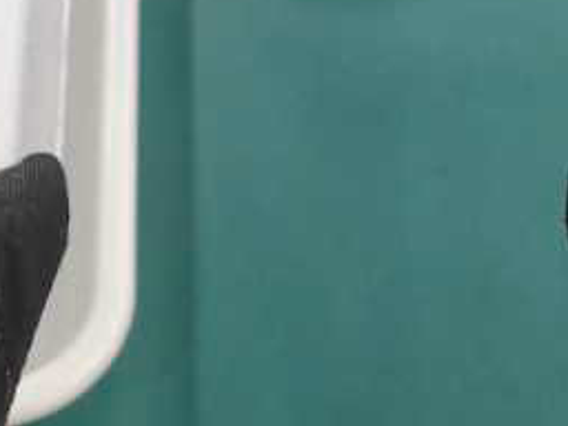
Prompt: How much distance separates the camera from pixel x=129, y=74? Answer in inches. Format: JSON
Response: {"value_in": 14.7}

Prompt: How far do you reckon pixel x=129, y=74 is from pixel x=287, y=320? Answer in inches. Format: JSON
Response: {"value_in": 3.1}

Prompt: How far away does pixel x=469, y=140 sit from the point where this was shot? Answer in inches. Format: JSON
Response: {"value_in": 16.1}

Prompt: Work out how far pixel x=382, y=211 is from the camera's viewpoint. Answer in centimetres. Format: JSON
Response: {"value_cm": 39.7}

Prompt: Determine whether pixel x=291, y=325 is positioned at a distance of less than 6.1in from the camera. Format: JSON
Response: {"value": false}

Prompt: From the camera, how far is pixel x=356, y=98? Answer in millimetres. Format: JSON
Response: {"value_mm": 418}

